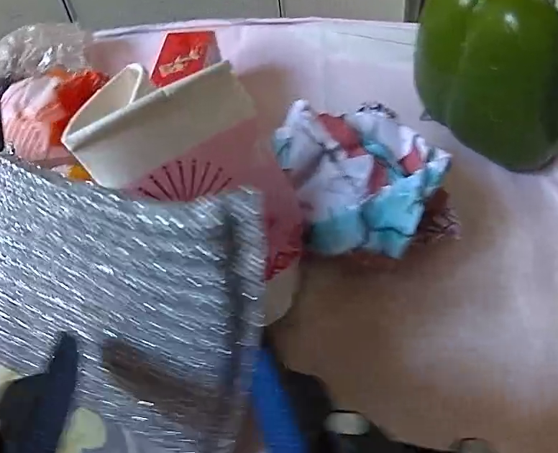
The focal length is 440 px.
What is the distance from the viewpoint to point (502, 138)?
17.8 centimetres

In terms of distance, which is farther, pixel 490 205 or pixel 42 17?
pixel 42 17

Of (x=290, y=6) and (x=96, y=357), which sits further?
(x=290, y=6)

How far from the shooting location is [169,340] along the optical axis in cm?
10.6

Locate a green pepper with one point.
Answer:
(502, 69)

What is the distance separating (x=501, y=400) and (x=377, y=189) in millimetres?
86

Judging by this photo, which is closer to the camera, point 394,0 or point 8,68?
point 8,68

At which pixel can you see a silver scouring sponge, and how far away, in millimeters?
(118, 271), 103 millimeters

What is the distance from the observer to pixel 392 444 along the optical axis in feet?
0.260

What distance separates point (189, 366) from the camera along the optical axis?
0.357 feet

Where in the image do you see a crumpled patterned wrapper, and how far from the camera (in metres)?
(366,184), 0.141 metres

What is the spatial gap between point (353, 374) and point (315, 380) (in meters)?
0.046

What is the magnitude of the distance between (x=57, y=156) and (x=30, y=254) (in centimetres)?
7.0

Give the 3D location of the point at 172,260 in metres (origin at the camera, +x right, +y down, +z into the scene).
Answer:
(-0.024, 0.008, 0.098)

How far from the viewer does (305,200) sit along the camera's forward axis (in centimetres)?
14.7

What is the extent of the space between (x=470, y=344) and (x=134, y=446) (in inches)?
4.77

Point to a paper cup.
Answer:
(161, 127)

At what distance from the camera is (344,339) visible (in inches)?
5.91

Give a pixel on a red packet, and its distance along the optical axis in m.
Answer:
[186,55], 0.188 m

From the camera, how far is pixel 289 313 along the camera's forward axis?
156mm

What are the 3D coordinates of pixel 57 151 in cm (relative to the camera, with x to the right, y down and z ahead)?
(-9.0, -3.2, 16.4)

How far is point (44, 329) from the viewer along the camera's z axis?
11.6cm
